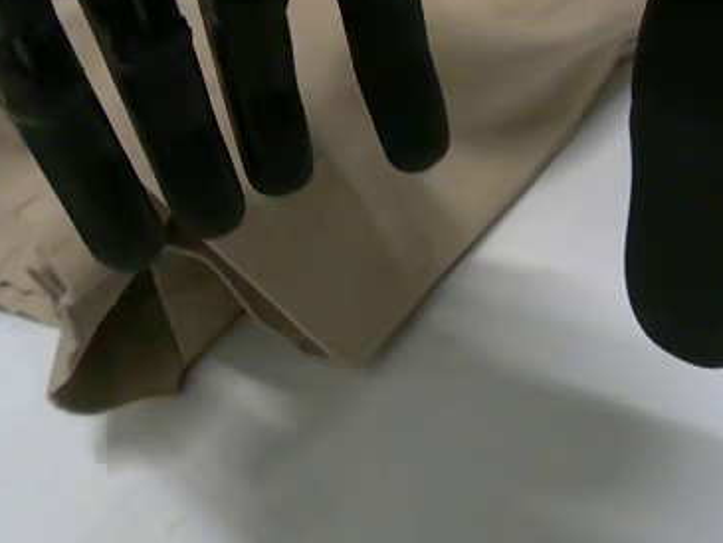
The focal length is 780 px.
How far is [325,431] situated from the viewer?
0.630 feet

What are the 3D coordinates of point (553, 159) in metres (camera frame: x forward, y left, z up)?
(0.227, -0.056, 0.032)

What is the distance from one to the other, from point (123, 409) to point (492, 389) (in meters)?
0.121

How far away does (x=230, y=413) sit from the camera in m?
0.212

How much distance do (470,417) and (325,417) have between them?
0.039 meters

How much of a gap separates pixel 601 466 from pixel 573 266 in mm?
56

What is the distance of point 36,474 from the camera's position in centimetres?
23.7

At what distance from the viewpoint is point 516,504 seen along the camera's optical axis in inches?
6.12

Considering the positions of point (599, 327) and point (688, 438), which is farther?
point (599, 327)

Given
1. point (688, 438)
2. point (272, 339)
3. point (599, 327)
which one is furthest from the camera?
point (272, 339)

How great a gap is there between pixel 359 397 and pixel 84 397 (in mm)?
87

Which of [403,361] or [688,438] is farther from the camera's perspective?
[403,361]

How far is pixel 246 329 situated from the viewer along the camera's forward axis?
234 mm

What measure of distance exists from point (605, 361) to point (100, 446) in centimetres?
14.9

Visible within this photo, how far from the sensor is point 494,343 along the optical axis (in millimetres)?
188

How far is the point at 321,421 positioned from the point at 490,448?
47 mm

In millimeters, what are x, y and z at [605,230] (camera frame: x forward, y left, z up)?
(198, -62, 10)

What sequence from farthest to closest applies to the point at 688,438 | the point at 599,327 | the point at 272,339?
the point at 272,339 > the point at 599,327 > the point at 688,438

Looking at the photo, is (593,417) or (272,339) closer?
(593,417)

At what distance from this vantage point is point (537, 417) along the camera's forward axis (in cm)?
16.8

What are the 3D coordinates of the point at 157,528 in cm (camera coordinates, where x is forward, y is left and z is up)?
(19.5, 5.2, -6.6)

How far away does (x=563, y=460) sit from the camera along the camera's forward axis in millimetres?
158

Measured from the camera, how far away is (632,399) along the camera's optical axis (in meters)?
0.160
